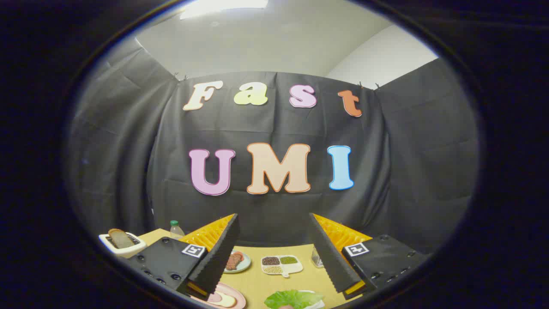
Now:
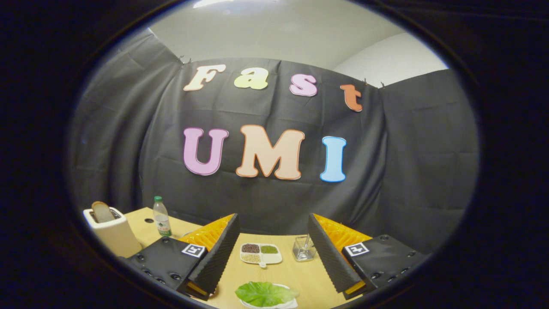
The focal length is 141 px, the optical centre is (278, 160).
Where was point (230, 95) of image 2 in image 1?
[232, 113]
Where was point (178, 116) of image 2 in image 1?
[181, 137]
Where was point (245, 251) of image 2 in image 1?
[266, 264]
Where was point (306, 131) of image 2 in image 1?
[311, 143]
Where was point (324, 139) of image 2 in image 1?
[329, 149]
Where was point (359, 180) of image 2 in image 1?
[367, 184]
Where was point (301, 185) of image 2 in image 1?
[311, 196]
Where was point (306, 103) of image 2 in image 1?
[307, 115]
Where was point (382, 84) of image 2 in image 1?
[377, 85]
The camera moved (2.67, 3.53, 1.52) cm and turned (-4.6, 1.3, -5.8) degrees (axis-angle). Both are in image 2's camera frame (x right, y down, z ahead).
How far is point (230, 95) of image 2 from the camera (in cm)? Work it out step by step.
Same point in image 1: (232, 113)
Lens distortion: too large to triangulate
Depth by eye ~ 81.3 cm
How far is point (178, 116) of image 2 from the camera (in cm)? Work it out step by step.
Same point in image 1: (181, 137)
Lens distortion: too large to triangulate
Depth by eye ~ 73.8 cm
